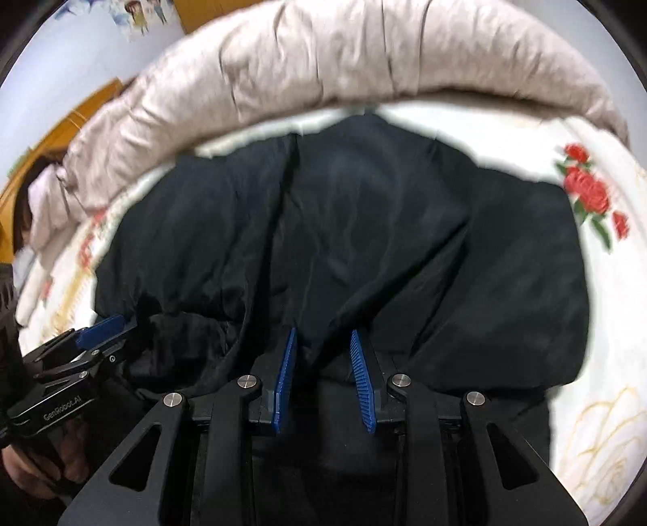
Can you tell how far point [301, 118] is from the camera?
The camera is 386 mm from point [301, 118].
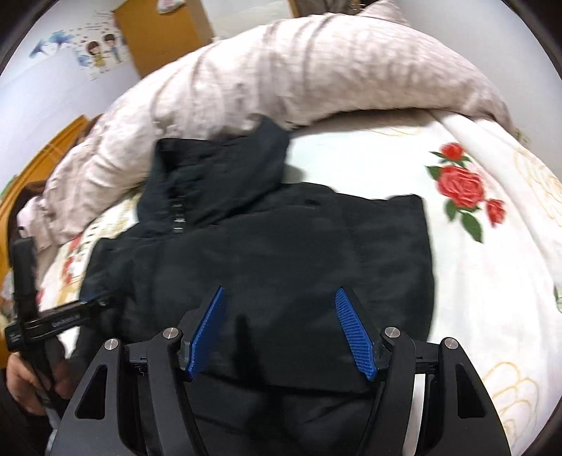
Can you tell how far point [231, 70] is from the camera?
The camera is 355 mm from point [231, 70].
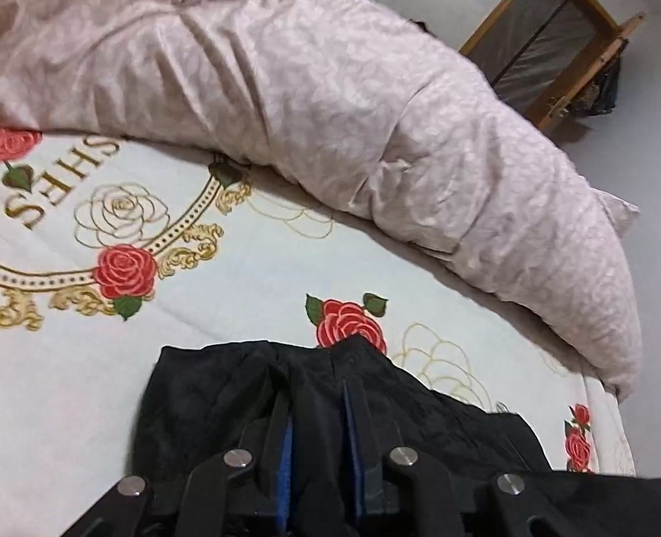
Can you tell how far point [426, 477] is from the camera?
The camera is 64 mm from point [426, 477].
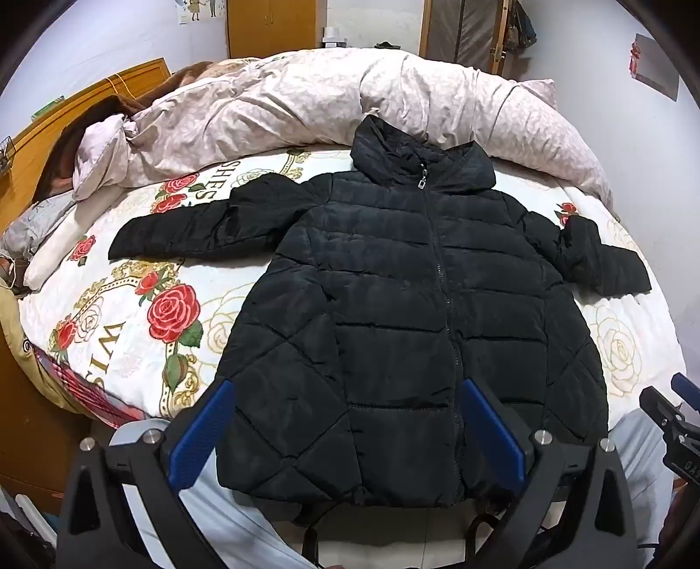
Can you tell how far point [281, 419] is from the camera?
The camera is 214 mm from point [281, 419].
